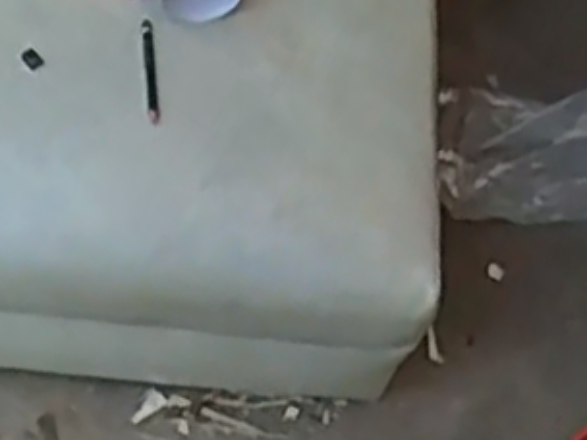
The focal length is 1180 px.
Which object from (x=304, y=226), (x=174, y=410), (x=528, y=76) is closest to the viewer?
(x=304, y=226)

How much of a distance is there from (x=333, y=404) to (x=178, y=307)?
11.02 inches

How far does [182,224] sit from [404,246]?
0.529 ft

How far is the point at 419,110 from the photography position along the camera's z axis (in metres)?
0.918

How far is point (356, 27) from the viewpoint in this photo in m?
0.909

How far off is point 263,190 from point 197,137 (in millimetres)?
64

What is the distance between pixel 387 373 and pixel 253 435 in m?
0.134

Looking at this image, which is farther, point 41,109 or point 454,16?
point 454,16

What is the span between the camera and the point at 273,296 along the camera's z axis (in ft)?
2.820

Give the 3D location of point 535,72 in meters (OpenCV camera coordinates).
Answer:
(0.252, -0.156, 1.284)

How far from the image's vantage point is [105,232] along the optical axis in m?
0.845

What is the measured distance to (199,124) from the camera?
86.8cm

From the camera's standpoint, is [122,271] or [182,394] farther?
[182,394]

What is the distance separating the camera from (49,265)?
0.853 meters

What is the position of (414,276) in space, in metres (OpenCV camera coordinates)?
(0.086, 0.041, 0.868)

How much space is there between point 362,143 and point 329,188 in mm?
44

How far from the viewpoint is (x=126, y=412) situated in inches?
42.30

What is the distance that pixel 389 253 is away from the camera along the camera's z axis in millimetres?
865

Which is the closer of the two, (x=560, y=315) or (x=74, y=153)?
(x=74, y=153)

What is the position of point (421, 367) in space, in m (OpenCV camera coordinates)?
(0.118, 0.138, 1.128)

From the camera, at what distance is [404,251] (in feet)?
2.849

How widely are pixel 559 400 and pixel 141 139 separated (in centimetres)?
48.8

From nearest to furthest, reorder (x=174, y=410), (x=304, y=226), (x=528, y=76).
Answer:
1. (x=304, y=226)
2. (x=174, y=410)
3. (x=528, y=76)
